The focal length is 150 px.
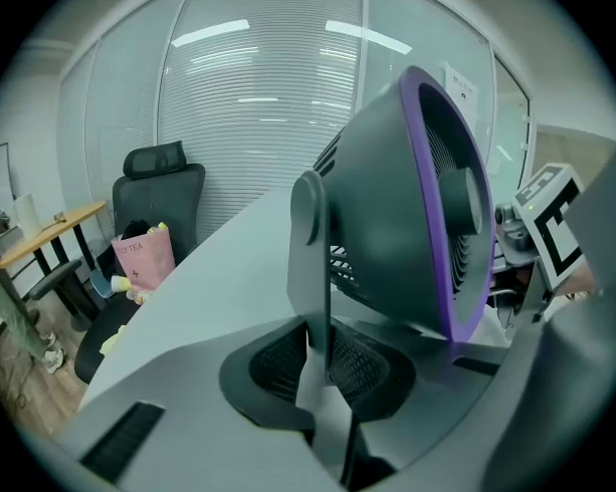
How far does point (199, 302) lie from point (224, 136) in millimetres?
823

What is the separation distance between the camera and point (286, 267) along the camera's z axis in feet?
0.697

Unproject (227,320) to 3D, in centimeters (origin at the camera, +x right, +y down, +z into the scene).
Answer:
(-7.9, 7.3, 13.1)

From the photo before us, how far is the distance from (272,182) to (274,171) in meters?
0.057

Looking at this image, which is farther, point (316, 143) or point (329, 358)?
point (316, 143)

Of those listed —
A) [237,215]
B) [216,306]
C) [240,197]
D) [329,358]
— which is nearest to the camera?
[329,358]

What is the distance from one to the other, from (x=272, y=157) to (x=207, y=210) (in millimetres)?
483

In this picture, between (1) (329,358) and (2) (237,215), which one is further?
(2) (237,215)

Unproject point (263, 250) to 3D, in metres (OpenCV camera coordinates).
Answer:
(-0.073, 0.008, 0.246)

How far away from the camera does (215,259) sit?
0.214 meters

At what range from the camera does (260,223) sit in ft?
1.133

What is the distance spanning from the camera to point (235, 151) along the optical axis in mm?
650

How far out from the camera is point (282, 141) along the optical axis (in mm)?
642

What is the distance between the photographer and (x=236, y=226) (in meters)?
0.323

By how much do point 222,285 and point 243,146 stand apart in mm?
750

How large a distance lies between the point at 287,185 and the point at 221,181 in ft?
1.183

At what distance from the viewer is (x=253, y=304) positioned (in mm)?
153

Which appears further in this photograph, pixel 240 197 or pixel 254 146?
pixel 240 197

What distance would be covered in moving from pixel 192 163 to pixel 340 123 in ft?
2.611

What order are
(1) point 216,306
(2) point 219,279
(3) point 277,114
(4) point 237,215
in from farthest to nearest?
(3) point 277,114 → (4) point 237,215 → (2) point 219,279 → (1) point 216,306

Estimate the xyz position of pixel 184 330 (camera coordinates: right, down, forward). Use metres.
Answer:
(-0.118, 0.081, 0.111)

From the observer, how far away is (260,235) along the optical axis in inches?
11.48

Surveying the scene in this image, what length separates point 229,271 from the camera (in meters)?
0.194
